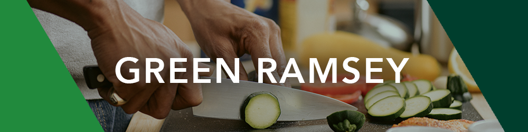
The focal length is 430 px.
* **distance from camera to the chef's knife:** 0.49 metres
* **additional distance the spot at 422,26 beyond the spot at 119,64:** 0.25 metres
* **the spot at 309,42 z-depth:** 0.59 metres
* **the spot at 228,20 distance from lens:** 0.54 metres
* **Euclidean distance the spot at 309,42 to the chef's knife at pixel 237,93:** 0.14 metres
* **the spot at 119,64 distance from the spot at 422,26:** 0.47 metres
